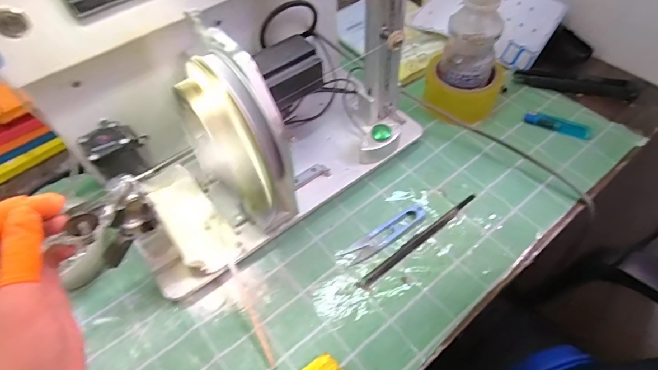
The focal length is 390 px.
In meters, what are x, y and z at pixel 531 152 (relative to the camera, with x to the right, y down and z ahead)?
(0.246, -0.039, 0.476)

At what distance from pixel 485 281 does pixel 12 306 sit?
15.06 inches

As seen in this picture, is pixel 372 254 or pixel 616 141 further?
pixel 616 141

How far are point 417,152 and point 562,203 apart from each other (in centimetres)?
17.2

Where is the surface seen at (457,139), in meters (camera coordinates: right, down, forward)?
(0.165, -0.058, 0.502)

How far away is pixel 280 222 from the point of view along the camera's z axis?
1.354ft

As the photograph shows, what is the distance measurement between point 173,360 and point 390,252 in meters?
0.23

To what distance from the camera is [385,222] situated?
438 millimetres

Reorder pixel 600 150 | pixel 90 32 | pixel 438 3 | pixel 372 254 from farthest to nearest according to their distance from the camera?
pixel 438 3 > pixel 600 150 > pixel 372 254 > pixel 90 32

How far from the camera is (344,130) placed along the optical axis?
1.627ft

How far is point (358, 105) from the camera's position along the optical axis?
0.50 m

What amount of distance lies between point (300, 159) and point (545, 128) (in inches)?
12.43

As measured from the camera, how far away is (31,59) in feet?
0.99

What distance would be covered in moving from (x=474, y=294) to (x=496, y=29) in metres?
0.31

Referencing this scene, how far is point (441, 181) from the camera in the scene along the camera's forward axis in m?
0.47

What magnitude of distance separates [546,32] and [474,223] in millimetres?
318

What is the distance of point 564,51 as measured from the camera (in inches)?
22.15

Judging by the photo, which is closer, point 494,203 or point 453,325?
point 453,325

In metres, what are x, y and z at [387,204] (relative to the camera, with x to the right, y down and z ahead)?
(0.067, 0.023, 0.450)

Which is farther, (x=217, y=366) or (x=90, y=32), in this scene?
(x=217, y=366)

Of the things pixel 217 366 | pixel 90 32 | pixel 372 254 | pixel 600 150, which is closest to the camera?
pixel 90 32

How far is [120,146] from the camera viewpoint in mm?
381

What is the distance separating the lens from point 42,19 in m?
0.29
